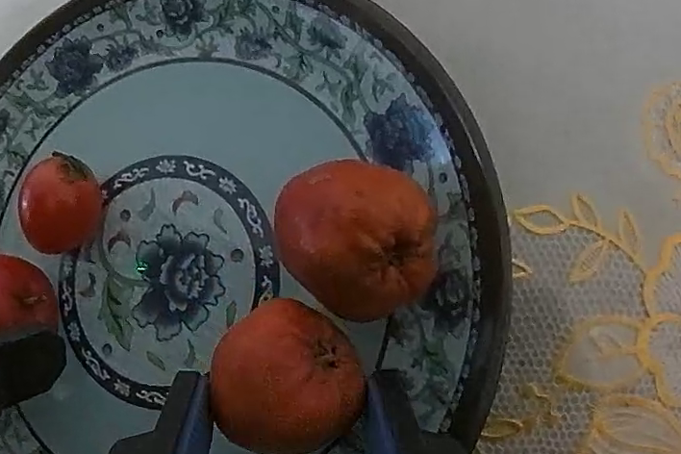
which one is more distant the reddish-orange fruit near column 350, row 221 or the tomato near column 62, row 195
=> The more distant is the tomato.
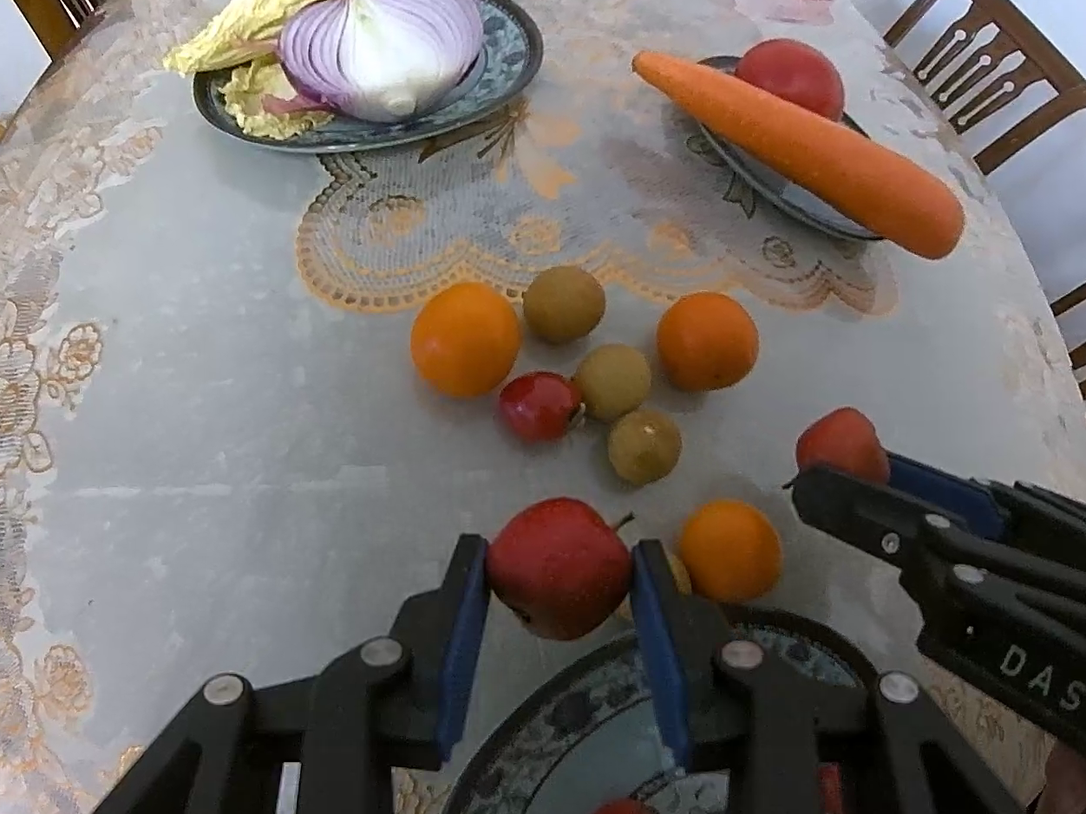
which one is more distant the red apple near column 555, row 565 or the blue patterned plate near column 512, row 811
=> The more distant is the blue patterned plate.
